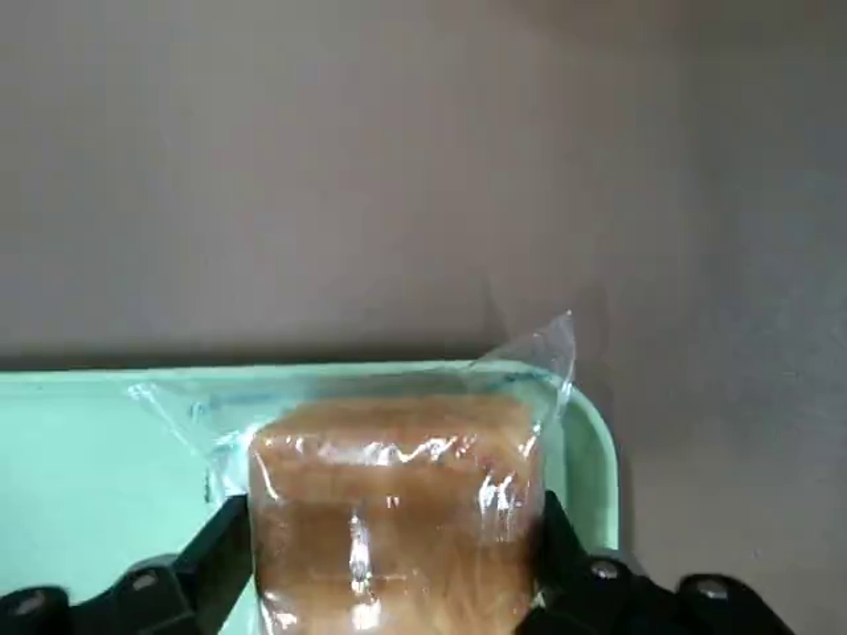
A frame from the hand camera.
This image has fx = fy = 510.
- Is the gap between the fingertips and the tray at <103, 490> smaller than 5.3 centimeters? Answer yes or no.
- No.
